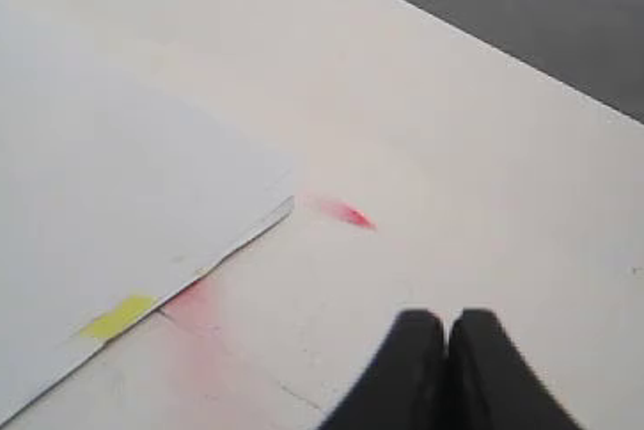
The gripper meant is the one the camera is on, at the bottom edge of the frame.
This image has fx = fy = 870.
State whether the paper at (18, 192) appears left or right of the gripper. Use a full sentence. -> Relative to the gripper, the paper at (18, 192) is on the left.
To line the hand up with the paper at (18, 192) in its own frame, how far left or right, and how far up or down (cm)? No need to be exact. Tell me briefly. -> Move 18 centimetres to the left and 6 centimetres down.
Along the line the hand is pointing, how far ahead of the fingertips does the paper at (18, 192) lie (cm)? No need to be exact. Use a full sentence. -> Along the gripper's pointing direction, the paper at (18, 192) lies ahead of the fingertips by 25 centimetres.
